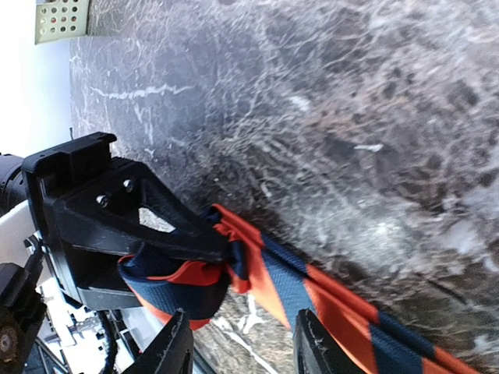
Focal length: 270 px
> Is the closest approach of the TCP's axis to the fabric seen at x=284, y=284 within 0.8 centimeters? True or false?
false
> The fabric seen at x=284, y=284 is how far from the camera in cm?
11.0
